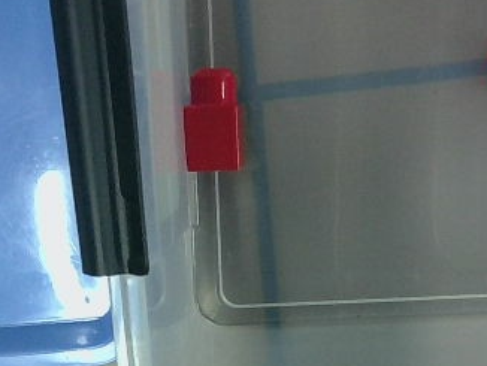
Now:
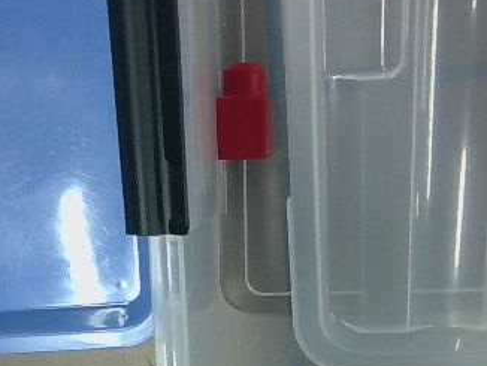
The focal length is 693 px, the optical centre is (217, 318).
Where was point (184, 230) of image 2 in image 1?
[144, 270]
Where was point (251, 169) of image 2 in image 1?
[224, 176]
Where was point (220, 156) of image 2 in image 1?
[189, 168]
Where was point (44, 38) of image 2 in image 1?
out of view
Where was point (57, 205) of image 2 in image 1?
[20, 218]
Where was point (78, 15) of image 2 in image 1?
[34, 18]
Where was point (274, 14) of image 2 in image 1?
[242, 13]
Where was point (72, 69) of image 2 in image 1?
[30, 75]
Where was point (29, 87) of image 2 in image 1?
out of view
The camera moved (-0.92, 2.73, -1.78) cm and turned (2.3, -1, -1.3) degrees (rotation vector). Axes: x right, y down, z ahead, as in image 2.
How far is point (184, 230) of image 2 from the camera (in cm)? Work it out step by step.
Same point in image 1: (144, 270)
Lens distortion: small
Without the rotation = (144, 270) rotated by (-2.3, 1, 1.3) degrees = (157, 296)
Disparity in y = 296 - 230 = 66 px
Pixels from centre = 296 - 318 = -22 px
Depth = (focal length * move down - pixels from centre * move ahead) / disparity = (693 * 2.73 - (-22) * (-1.78)) / 66 = (1891.89 - 39.16) / 66 = 1852.73 / 66 = 28.1 cm
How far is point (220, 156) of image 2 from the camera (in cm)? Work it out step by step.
Same point in image 1: (189, 168)
Lens distortion: small
Without the rotation = (189, 168) rotated by (-2.3, 1, 1.3) degrees = (204, 197)
Disparity in y = 197 - 156 = 41 px
Pixels from centre = 197 - 318 = -121 px
Depth = (focal length * move down - pixels from centre * move ahead) / disparity = (693 * 2.73 - (-121) * (-1.78)) / 41 = (1891.89 - 215.38) / 41 = 1676.51 / 41 = 40.9 cm
